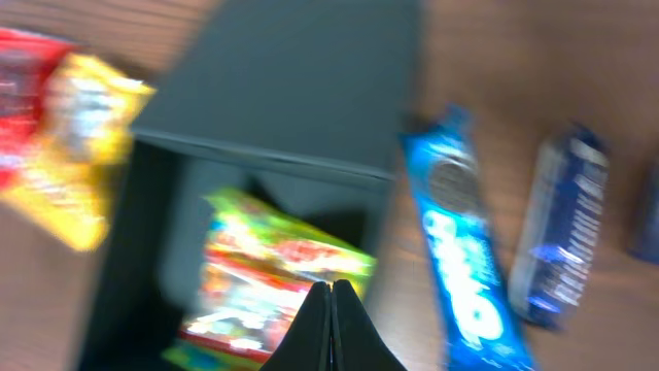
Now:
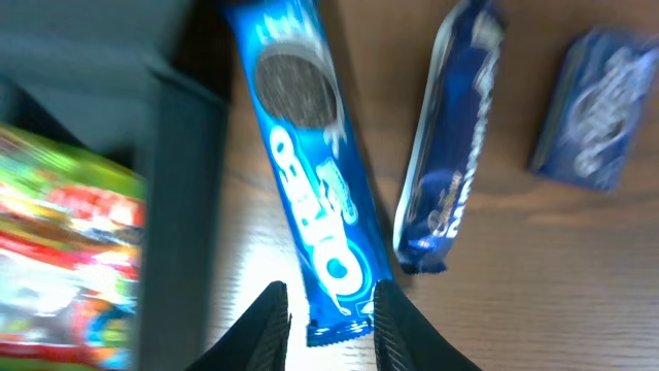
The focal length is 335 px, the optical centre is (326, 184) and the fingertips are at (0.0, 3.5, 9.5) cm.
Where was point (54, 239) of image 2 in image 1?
[273, 274]
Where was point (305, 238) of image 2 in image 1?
[445, 287]
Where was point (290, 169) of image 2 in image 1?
[438, 238]
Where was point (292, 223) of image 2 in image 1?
[436, 275]
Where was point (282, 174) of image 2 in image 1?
[431, 241]
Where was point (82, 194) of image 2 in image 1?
[294, 245]
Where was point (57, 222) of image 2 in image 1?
[276, 262]
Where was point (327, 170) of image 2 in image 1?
[465, 241]
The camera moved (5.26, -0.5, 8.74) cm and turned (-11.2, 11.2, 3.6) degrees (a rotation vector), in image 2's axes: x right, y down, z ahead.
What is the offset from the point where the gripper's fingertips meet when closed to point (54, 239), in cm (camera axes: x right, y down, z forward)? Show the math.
In image 1: (273, 274)
Lens distortion: small
Corrected for the turn = (273, 274) rotated by (11.2, -11.2, -3.6) degrees = (210, 214)
Parallax in x = 210 - 54 = 156 px
Pixels from centre = 210 - 326 = -116 px
Depth = (focal length · move right - pixels from centre · move ahead) / parallax = (335 · 5.26 - (-116) · 8.74) / 156 = (1762.1 - (-1013.84)) / 156 = 2775.94 / 156 = 17.8 cm
Right of the camera ≈ -14.7 cm
Down from the camera ≈ 3.0 cm
Offset = (right, down, depth) - fingertips = (-14.7, 3.0, 17.8) - (0.0, 3.5, 9.5) = (-14.7, -0.5, 8.3) cm
Between the fingers? no
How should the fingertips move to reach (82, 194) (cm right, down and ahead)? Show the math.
In image 1: (294, 245)
Lens distortion: small
Corrected for the turn = (294, 245) rotated by (11.2, -11.2, -3.6) degrees = (229, 184)
Parallax in x = 229 - 82 = 147 px
Pixels from centre = 229 - 326 = -97 px
Depth = (focal length · move right - pixels from centre · move ahead) / parallax = (335 · 5.26 - (-97) · 8.74) / 147 = (1762.1 - (-847.78)) / 147 = 2609.88 / 147 = 17.8 cm
Right of the camera = (x - centre x) · depth / focal length = (82 - 326) · 17.8 / 335 = -13.0 cm
Down from the camera = (y - centre y) · depth / focal length = (194 - 184) · 17.8 / 335 = 0.5 cm
Offset = (right, down, depth) - fingertips = (-13.0, 0.5, 17.8) - (0.0, 3.5, 9.5) = (-13.0, -3.0, 8.3) cm
Between the fingers? no
